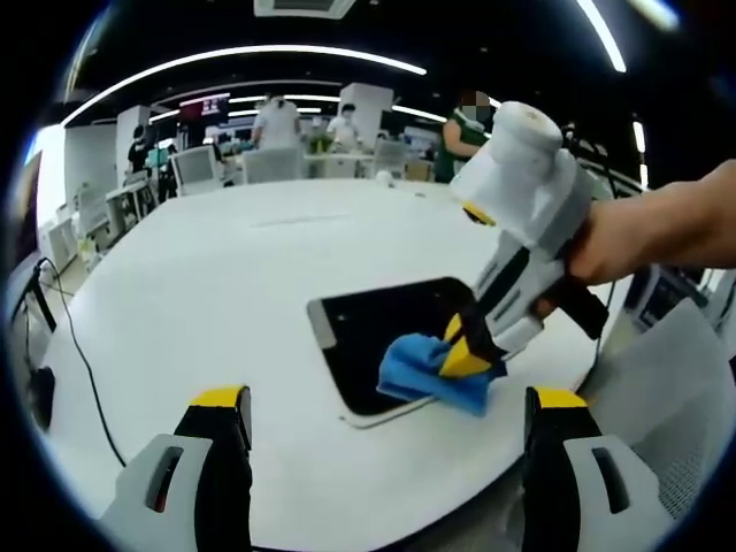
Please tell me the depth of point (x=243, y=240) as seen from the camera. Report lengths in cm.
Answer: It's roughly 41.9 centimetres from the lens.
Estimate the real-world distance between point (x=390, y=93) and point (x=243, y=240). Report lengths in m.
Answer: Just about 4.908 metres.
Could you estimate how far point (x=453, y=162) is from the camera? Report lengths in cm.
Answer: 150.2 centimetres, roughly.
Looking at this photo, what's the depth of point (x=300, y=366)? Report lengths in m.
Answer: Approximately 0.206 metres.
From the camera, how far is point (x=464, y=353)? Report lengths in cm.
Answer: 16.6 centimetres, roughly.
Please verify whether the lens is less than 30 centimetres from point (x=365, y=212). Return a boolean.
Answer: false
